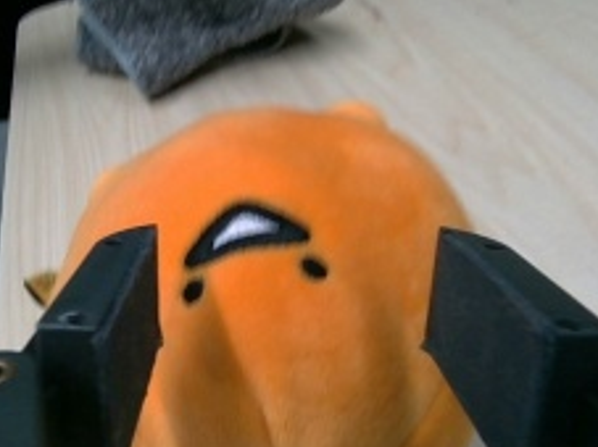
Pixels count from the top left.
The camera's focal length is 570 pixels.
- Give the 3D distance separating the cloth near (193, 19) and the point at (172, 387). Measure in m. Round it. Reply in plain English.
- As the crow flies, the cloth near (193, 19) to the point at (172, 387) is 0.30 meters.
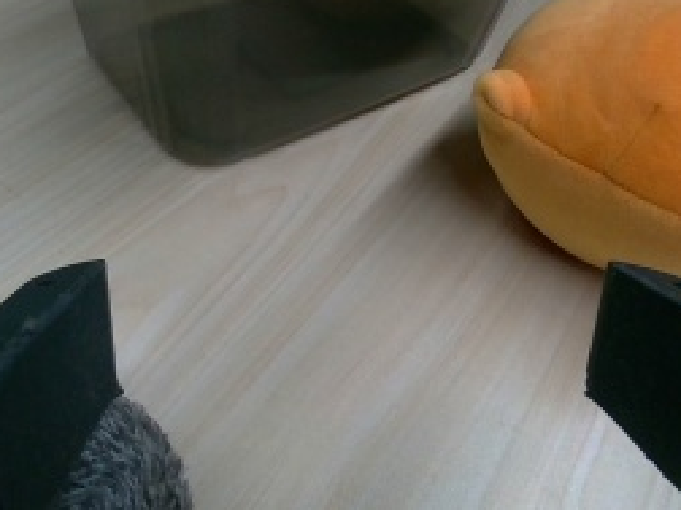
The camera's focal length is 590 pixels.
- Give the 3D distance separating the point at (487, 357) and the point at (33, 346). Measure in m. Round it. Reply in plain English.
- As the crow flies, the point at (487, 357) to the point at (33, 346) is 0.18 meters.
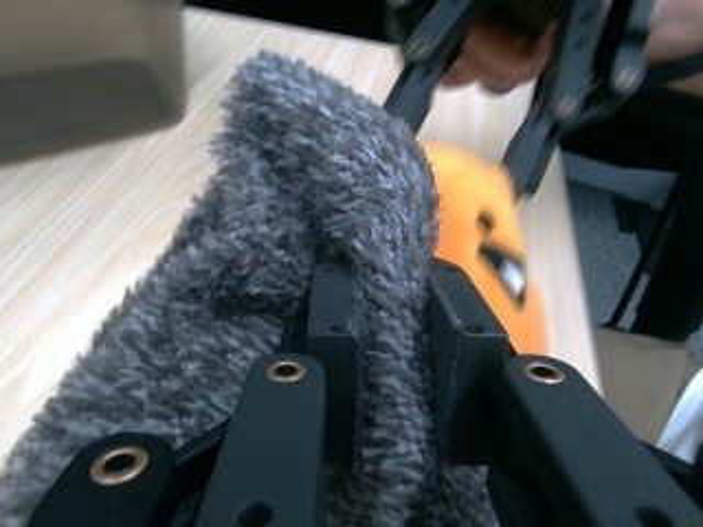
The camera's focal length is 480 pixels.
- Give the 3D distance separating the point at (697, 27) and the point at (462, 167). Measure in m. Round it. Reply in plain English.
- As the crow flies, the point at (697, 27) to the point at (462, 167) is 0.22 meters.
